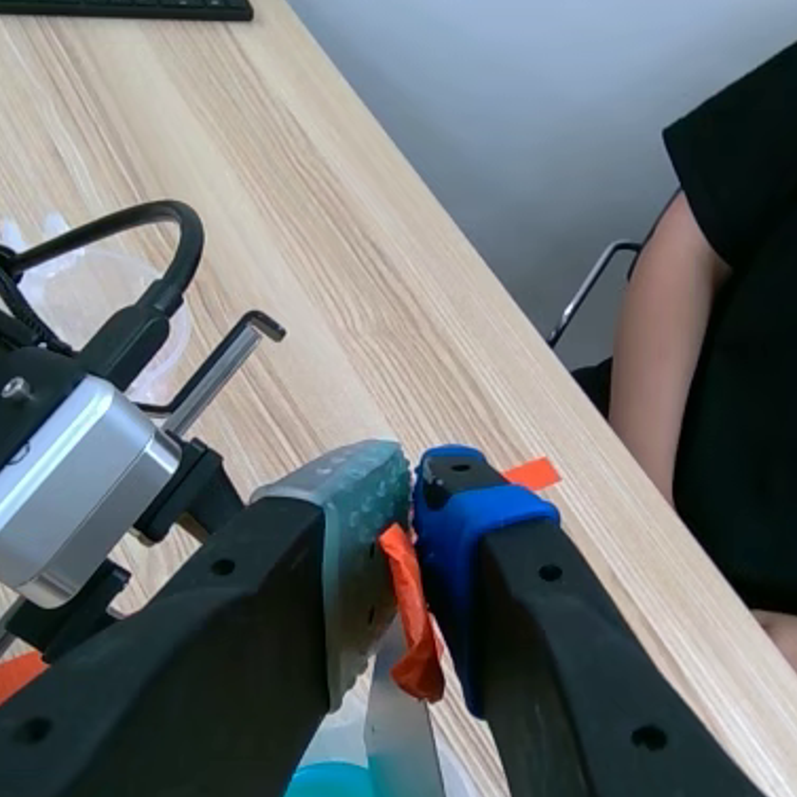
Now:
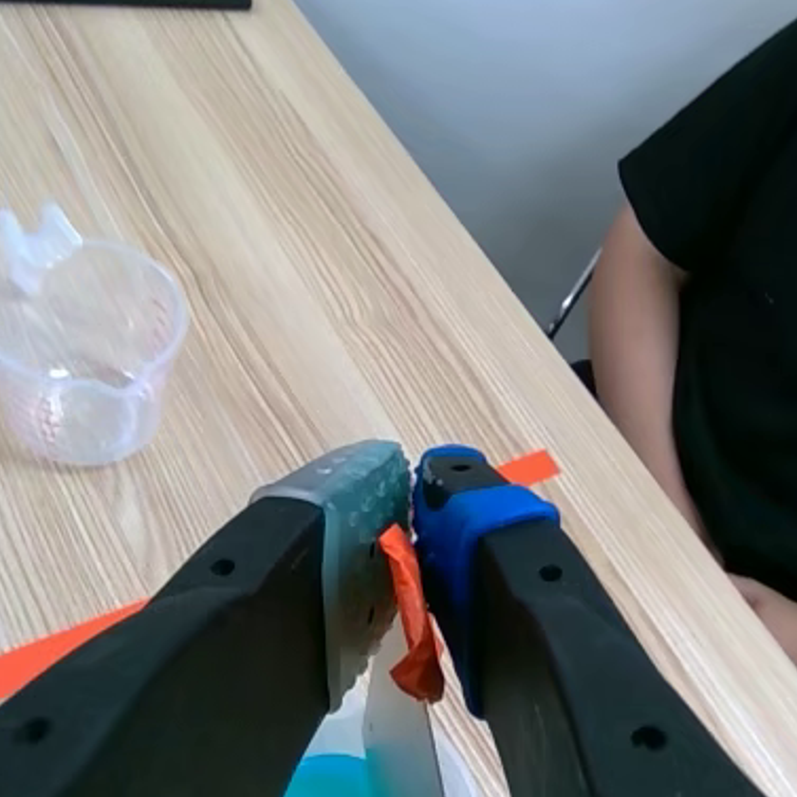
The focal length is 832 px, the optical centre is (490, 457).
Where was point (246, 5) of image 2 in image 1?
[247, 16]
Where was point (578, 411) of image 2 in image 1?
[579, 419]
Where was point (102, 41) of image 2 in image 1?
[105, 51]
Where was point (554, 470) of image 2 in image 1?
[555, 478]
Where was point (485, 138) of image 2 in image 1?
[485, 147]
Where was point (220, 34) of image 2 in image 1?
[222, 45]
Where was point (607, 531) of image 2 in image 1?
[608, 538]
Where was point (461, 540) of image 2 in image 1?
on the gripper
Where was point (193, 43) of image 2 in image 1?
[195, 53]
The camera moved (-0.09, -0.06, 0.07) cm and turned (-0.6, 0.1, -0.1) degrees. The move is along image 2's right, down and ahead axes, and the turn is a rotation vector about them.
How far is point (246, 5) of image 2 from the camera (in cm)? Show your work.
Same point in image 1: (247, 16)
Lens distortion: small
With the camera's turn undone = (247, 16) rotated by (0.6, -0.1, 0.1) degrees = (245, 4)
Disparity in x = 245 - 246 = -1 px, too small to triangulate
Depth: about 70.3 cm
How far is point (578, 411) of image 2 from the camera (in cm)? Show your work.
Same point in image 1: (579, 419)
Lens distortion: small
With the camera's turn undone = (579, 419) rotated by (0.6, -0.1, 0.1) degrees = (578, 410)
Disparity in y = 410 - 411 = -1 px, too small to triangulate
Depth: about 57.6 cm
